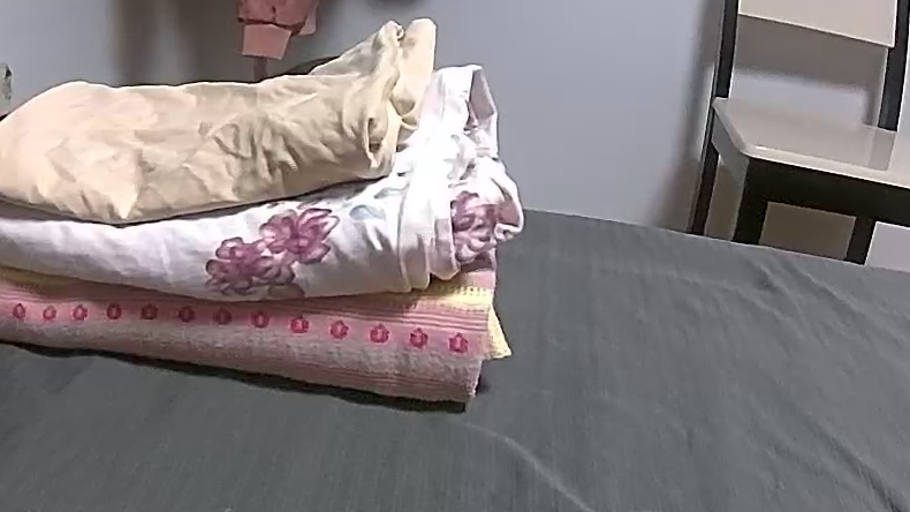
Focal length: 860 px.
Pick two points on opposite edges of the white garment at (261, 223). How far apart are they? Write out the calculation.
Physical size ≈ 17.8 cm
Edge pixels: (62, 276), (500, 161)
Size in pixels = √((500 - 62)² + (276 - 161)²) = 453 px
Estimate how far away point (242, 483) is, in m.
0.280
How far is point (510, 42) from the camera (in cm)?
151.9
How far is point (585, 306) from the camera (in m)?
0.411
